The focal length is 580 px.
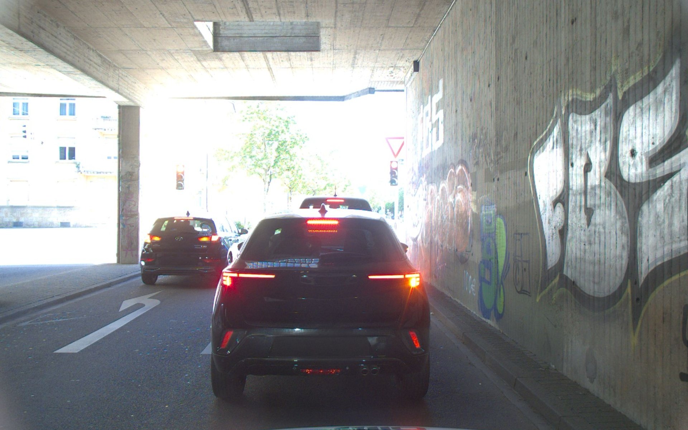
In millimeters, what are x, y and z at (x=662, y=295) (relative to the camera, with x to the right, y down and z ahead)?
(2079, 529, 3851)

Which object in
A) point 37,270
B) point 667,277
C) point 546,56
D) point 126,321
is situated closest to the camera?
point 667,277

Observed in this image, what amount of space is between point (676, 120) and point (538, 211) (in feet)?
8.00

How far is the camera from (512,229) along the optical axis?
6.91m

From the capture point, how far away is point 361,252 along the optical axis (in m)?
4.36

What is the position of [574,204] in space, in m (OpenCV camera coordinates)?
(2.03, -0.06, 5.20)

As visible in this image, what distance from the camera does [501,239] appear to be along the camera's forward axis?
7.27m

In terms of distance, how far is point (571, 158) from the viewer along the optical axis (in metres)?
5.25

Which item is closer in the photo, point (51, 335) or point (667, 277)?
point (667, 277)

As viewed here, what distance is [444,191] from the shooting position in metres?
10.9

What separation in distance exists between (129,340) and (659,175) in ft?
19.0

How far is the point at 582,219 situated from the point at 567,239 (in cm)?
40

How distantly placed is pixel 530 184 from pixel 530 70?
46.7 inches

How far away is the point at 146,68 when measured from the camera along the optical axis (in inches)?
544

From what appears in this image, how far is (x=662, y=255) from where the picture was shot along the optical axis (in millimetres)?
3834

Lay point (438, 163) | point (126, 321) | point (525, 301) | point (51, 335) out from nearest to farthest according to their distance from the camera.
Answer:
1. point (525, 301)
2. point (51, 335)
3. point (126, 321)
4. point (438, 163)

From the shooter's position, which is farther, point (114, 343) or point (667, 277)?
point (114, 343)

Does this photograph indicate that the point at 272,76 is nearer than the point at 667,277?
No

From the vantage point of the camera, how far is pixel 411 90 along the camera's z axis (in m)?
15.0

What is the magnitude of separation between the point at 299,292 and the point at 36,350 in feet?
12.5

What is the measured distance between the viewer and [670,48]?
12.4ft

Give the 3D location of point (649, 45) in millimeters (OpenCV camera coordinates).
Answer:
(2096, -1106, 4038)

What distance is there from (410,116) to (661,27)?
11494 millimetres
